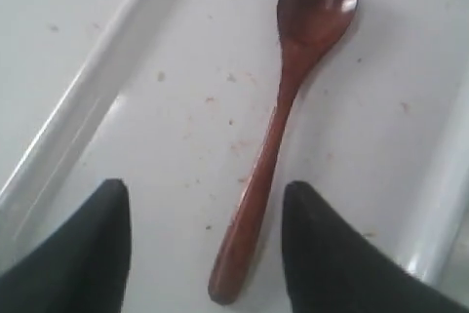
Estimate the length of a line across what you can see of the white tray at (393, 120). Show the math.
Physical size ≈ 20.3 cm
Opposite edges: (99, 43), (443, 259)
Size in the image = √((443 - 99)² + (259 - 43)²) = 406 px
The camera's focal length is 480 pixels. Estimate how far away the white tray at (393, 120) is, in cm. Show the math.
Distance = focal length × physical size / size in the image = 480 × 20.3 / 406 = 24.0 cm
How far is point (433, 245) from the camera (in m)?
0.226
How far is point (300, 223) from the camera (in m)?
0.098
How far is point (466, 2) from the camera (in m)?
0.269
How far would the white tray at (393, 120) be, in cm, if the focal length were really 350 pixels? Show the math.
Distance = focal length × physical size / size in the image = 350 × 20.3 / 406 = 17.5 cm
